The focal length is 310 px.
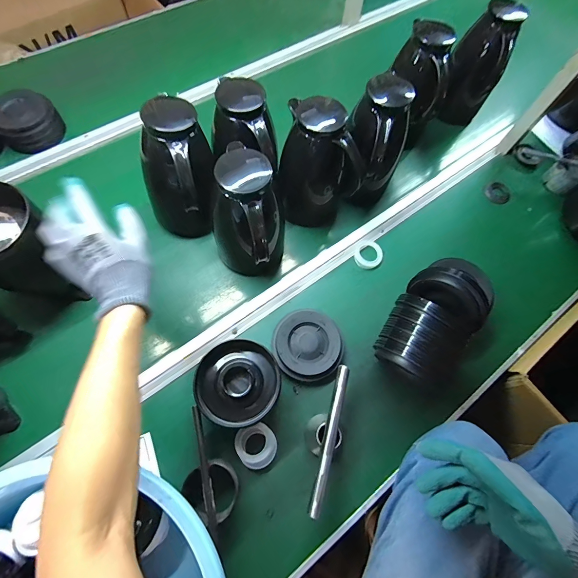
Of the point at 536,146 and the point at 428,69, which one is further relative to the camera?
the point at 536,146

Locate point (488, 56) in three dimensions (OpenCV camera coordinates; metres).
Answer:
(0.425, -0.497, 0.670)

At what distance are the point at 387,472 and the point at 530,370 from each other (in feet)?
1.421

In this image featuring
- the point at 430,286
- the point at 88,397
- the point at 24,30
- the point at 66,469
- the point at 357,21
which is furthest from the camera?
the point at 24,30

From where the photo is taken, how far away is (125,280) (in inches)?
14.18

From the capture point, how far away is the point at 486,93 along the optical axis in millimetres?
708

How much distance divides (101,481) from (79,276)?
232 millimetres

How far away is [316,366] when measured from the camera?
20.62 inches

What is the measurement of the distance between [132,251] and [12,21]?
1.470m

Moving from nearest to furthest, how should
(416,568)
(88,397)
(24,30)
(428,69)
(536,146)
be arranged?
1. (88,397)
2. (416,568)
3. (428,69)
4. (536,146)
5. (24,30)

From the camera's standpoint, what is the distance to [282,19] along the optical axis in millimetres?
918

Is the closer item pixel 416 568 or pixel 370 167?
pixel 416 568

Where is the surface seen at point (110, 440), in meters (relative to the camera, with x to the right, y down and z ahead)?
(-0.152, 0.130, 0.268)

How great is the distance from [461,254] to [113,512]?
83.3 cm

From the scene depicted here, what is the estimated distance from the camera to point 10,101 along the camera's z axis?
0.656 meters

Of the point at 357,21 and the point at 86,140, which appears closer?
the point at 86,140

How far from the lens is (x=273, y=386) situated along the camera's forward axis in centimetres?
47.4

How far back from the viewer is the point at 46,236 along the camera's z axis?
367mm

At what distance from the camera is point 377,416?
529mm

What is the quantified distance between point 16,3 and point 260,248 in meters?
1.585

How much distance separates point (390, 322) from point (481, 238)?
0.421 m

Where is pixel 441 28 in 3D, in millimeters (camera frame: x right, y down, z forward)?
(288, -491, 591)

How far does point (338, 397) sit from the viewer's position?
18.68 inches
